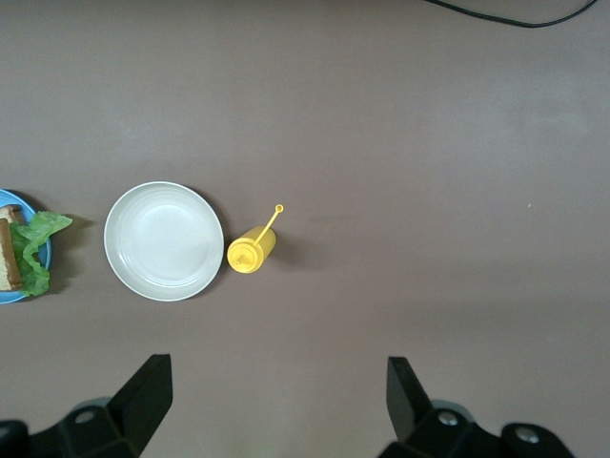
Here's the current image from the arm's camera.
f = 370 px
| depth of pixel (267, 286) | 62 centimeters |
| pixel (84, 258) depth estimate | 63 centimeters |
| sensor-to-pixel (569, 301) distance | 61 centimeters |
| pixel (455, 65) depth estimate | 57 centimeters |
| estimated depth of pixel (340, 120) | 58 centimeters |
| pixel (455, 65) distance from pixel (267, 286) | 46 centimeters |
